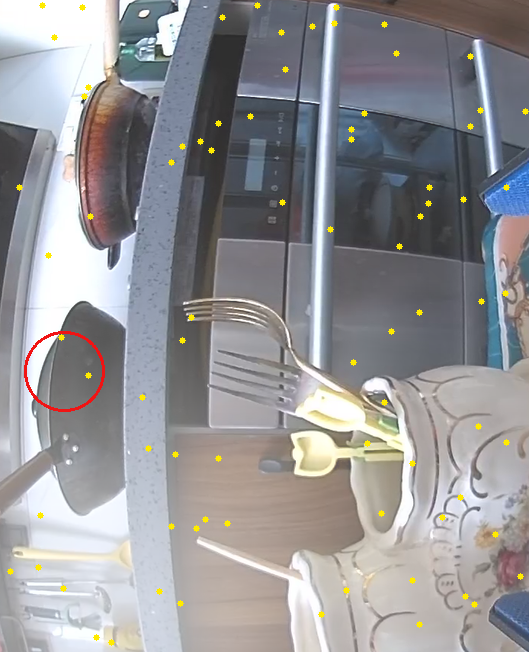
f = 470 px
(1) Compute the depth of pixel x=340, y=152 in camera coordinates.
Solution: Roughly 0.527 m
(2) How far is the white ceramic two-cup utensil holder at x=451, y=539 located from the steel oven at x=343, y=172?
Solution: Roughly 0.445 m
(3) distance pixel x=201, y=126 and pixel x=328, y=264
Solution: Roughly 0.302 m
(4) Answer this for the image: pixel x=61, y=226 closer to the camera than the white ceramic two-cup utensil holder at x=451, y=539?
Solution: No
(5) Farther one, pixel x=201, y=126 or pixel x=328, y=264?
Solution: Pixel x=201, y=126
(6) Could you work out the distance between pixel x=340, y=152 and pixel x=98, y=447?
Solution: Roughly 0.518 m
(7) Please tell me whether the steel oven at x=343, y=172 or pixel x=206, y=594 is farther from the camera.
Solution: The steel oven at x=343, y=172
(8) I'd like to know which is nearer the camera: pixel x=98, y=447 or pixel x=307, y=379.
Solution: Pixel x=307, y=379
